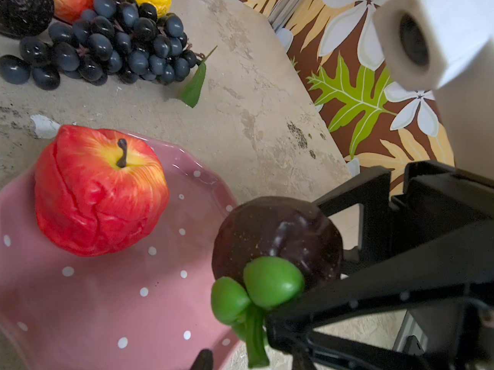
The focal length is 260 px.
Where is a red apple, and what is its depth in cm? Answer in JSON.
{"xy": [101, 190], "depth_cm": 13.3}
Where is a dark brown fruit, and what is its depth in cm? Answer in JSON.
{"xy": [278, 235], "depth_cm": 10.7}
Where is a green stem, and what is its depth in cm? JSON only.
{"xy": [255, 349], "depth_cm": 9.7}
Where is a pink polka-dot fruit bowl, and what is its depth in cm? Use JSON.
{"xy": [109, 310], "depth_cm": 17.1}
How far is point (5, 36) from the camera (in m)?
0.208
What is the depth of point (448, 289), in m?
0.073
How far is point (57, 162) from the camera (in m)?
0.130
